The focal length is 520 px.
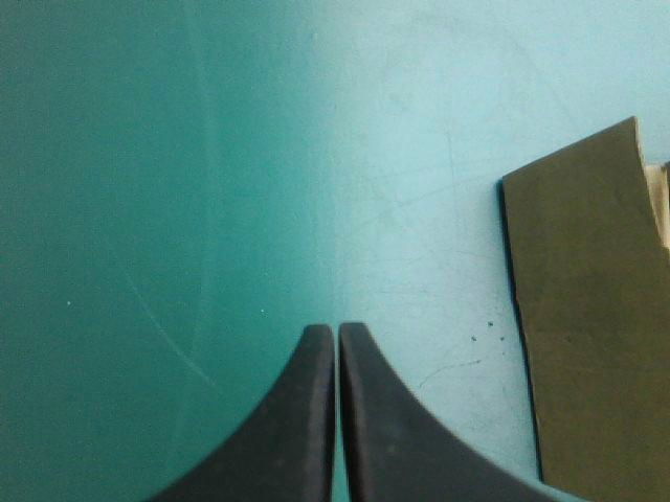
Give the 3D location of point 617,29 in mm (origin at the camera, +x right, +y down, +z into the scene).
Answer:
(193, -132, 352)

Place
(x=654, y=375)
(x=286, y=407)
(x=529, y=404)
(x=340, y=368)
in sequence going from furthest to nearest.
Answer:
(x=529, y=404) → (x=654, y=375) → (x=340, y=368) → (x=286, y=407)

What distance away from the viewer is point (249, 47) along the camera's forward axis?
13.81 inches

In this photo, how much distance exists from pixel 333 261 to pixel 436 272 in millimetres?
63

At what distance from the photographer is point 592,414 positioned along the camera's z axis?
0.839 feet

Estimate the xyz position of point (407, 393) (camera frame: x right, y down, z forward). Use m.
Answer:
(0.013, 0.028, 0.086)

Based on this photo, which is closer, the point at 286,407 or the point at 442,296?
the point at 286,407

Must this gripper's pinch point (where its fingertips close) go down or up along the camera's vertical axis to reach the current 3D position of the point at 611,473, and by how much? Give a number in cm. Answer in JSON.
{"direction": "down", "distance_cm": 8.4}

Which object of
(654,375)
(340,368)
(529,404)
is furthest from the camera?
(529,404)

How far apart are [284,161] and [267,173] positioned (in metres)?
0.013

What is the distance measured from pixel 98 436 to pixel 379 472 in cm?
28.8

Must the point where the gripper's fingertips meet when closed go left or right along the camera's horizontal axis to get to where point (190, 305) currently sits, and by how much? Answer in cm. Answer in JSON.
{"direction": "left", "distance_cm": 8.7}

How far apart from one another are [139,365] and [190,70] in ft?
0.628

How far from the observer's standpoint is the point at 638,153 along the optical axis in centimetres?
22.6

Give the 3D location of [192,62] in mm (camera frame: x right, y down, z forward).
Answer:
(-93, -109, 348)

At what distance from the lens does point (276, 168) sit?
0.333 metres

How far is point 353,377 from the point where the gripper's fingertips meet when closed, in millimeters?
29

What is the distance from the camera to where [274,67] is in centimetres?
34.8

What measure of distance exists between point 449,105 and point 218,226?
0.557 feet

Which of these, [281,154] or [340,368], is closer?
[340,368]

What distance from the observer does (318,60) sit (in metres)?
0.349

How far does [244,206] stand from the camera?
0.327 m

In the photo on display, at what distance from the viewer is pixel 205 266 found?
0.319 metres

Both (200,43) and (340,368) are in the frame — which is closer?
(340,368)

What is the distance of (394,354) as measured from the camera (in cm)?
30.7

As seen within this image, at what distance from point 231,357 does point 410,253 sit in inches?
4.91

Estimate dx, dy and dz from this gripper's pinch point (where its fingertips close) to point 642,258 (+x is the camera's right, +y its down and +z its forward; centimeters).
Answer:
(13.1, -1.7, 10.3)
